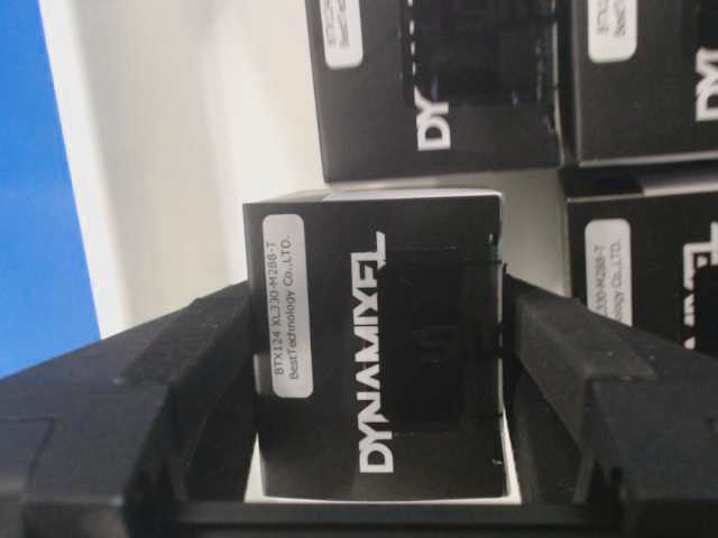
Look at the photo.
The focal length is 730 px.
Looking through the camera, the spot at x=19, y=82 is about 8.5 inches away.
Looking through the camera, the spot at x=276, y=489 is about 5.1 inches away.
Looking through the camera, the spot at x=545, y=420 is about 4.8 inches away.
Looking through the camera, the spot at x=708, y=209 is about 5.3 inches away.
Looking through the camera, the spot at x=430, y=313 is about 4.7 inches away.
Looking through the camera, the spot at x=565, y=510 is about 3.1 inches away.
